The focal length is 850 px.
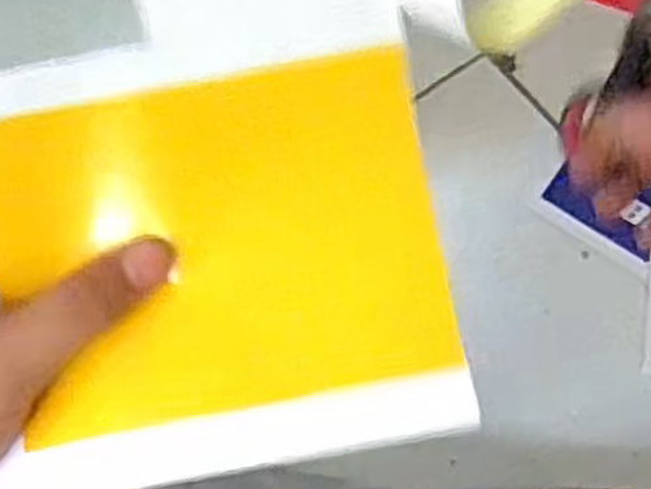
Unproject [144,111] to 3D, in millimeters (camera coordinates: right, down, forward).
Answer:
(-49, -35, 224)

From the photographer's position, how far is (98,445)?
8.94 inches

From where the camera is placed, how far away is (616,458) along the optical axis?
1.545 feet

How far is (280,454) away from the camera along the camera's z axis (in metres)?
0.238

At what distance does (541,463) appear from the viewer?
46.7 centimetres

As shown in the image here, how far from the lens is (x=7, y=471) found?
21.9 centimetres

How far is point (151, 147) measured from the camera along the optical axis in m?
0.226

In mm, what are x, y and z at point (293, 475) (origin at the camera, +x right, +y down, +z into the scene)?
(-17, 114, 415)

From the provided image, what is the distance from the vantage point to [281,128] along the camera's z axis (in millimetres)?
229

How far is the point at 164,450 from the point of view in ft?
0.764

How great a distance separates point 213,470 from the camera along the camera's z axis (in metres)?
0.237

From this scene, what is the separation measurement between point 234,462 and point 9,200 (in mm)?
95

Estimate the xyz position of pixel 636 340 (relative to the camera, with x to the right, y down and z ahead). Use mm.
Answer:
(178, 56, 499)
